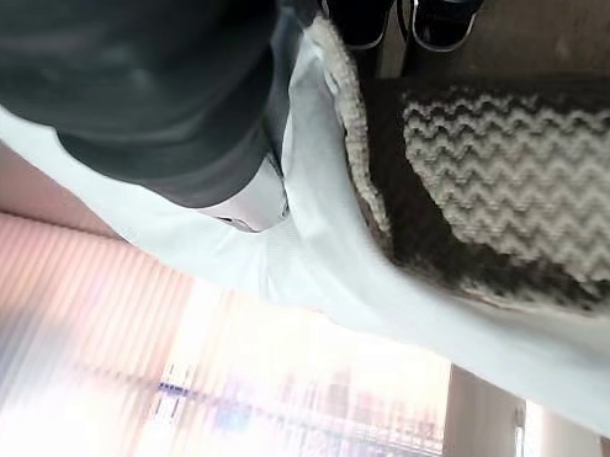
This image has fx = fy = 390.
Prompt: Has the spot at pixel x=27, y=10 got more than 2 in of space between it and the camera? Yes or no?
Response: yes

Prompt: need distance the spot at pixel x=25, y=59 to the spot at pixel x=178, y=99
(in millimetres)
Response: around 42 mm

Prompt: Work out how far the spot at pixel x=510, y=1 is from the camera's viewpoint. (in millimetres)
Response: around 687 mm

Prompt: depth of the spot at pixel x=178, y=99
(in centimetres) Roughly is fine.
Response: around 12 cm

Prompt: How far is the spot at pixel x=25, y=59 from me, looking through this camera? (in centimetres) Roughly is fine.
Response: around 11 cm

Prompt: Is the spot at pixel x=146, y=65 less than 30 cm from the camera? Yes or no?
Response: yes

